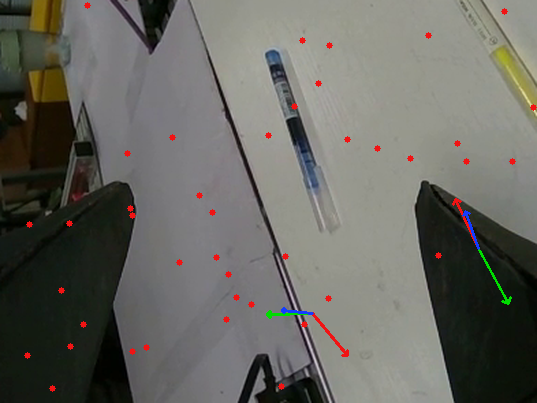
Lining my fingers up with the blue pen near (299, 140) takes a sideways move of 0.007 meters right.
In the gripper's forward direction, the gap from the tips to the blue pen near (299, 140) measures 0.159 meters.
